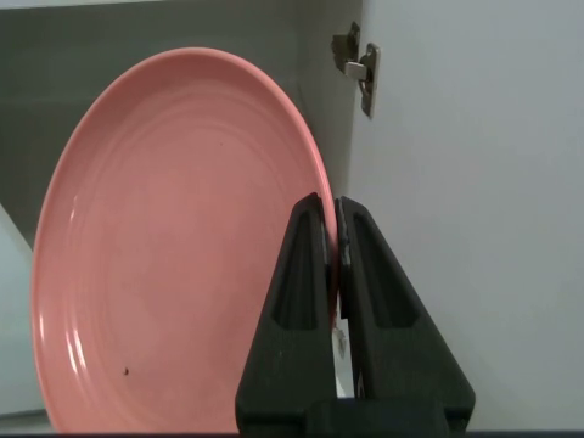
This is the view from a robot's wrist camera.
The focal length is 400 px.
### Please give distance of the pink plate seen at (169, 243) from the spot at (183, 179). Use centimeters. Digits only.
2.8

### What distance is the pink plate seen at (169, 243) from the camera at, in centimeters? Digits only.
16.9

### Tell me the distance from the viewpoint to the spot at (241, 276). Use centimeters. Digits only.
15.2

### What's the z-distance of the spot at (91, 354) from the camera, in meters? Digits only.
0.179

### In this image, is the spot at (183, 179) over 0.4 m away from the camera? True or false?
false

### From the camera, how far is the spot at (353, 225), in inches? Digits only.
4.1

